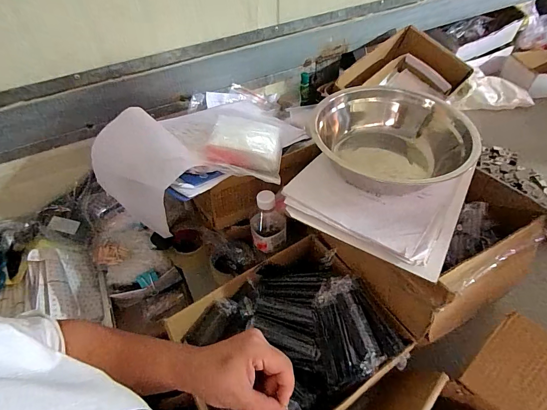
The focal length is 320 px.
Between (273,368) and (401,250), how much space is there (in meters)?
0.224

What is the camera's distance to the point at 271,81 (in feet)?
2.582

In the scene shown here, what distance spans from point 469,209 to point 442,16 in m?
0.640

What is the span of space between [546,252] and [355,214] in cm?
54.8

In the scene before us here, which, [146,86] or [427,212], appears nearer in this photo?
[427,212]

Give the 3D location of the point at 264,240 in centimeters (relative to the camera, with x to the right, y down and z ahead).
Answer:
(-1.6, 6.5, 58.8)

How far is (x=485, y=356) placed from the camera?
443 mm

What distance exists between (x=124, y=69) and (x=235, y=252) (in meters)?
0.427

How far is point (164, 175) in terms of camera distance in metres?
0.497

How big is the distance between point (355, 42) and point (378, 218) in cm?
56.5

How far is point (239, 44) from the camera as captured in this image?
2.268 feet

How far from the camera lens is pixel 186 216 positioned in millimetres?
712

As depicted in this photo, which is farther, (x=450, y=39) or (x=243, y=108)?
(x=450, y=39)

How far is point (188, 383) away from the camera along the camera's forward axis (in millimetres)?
323

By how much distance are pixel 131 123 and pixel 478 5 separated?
3.262ft

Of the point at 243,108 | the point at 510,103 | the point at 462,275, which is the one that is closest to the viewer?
the point at 462,275

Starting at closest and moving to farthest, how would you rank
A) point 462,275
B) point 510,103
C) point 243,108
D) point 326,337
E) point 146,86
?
point 462,275 < point 326,337 < point 146,86 < point 243,108 < point 510,103

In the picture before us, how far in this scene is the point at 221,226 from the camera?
61.4 cm

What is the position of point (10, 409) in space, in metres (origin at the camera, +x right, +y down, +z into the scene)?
(-0.180, 0.140, 0.218)

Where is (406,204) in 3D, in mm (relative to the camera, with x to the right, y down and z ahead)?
(201, -1, 491)

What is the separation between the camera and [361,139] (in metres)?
0.641

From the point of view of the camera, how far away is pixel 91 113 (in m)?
0.655

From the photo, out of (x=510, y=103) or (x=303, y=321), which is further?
(x=510, y=103)
